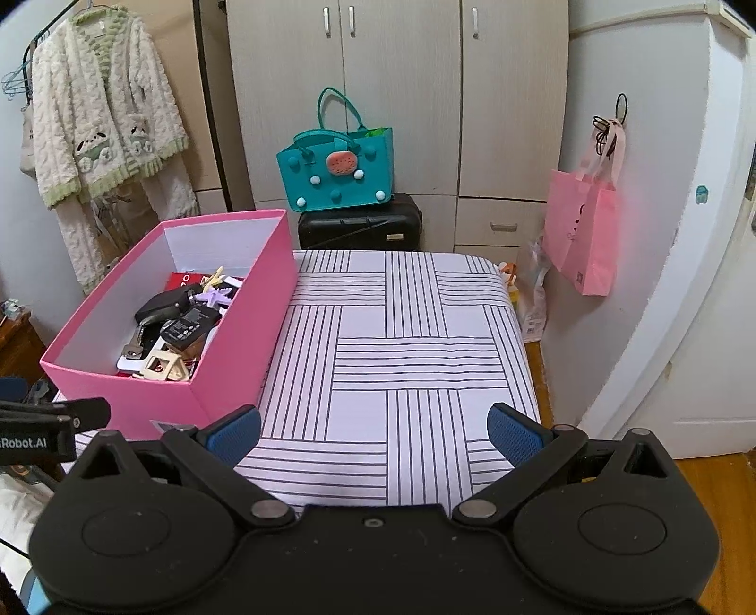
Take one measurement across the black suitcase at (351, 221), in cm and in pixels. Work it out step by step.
Real span ≈ 36.1 cm
Edge pixels: (298, 221), (422, 221)
Span in the image = 422 - 298 = 124 px
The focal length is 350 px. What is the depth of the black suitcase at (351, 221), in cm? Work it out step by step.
Depth = focal length * real span / span in the image = 350 * 36.1 / 124 = 101.9 cm
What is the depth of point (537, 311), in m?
1.19
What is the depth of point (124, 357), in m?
0.36
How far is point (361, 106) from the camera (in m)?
0.94
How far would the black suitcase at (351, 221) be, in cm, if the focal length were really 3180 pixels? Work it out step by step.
Depth = focal length * real span / span in the image = 3180 * 36.1 / 124 = 925.8 cm
